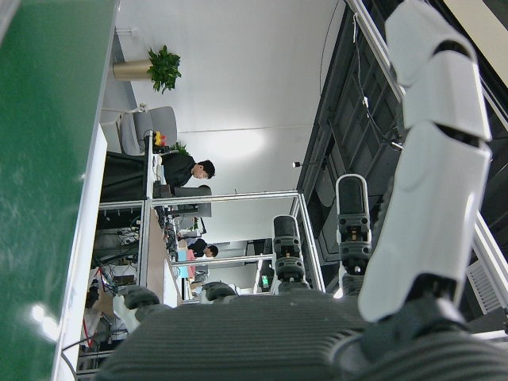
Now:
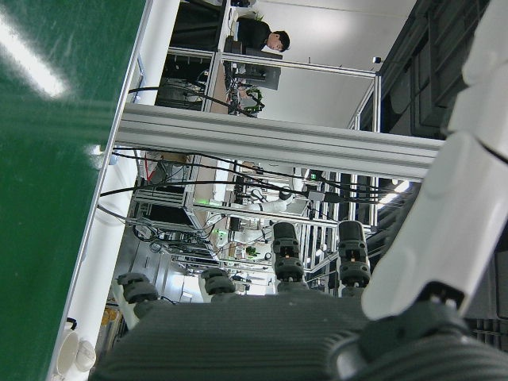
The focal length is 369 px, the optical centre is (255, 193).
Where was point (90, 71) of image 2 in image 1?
out of view
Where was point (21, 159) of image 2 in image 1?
out of view
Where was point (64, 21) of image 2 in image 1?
out of view
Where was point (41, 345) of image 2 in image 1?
out of view
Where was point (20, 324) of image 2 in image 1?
out of view
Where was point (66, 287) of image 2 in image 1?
out of view
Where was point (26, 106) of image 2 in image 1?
out of view
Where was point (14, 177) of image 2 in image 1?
out of view
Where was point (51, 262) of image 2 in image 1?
out of view
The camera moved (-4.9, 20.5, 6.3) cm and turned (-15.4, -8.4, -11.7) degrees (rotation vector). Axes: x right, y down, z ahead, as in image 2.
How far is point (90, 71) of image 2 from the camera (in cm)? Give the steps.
Same point in image 1: out of view, so can't triangulate
Estimated depth ≈ 32.8 cm
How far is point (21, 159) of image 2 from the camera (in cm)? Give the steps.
Same point in image 1: out of view, so can't triangulate
Estimated depth ≈ 24.5 cm
